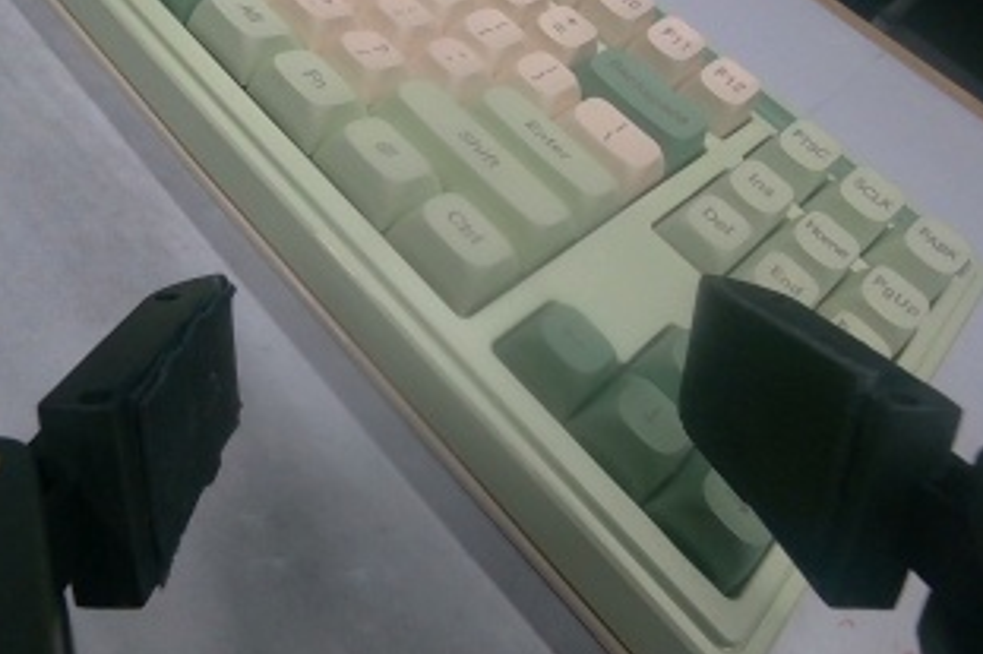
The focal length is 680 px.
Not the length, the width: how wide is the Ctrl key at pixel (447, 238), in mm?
21mm
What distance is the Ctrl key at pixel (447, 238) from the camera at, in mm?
128mm
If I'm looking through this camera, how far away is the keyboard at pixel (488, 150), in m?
0.146m
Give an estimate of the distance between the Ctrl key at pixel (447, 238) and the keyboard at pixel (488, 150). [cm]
2.9cm
